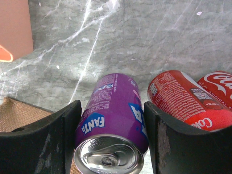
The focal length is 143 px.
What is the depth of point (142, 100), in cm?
22.2
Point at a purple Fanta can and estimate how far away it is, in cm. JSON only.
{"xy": [116, 101], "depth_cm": 13.2}
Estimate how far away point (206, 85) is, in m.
0.184
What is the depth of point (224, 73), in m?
0.192
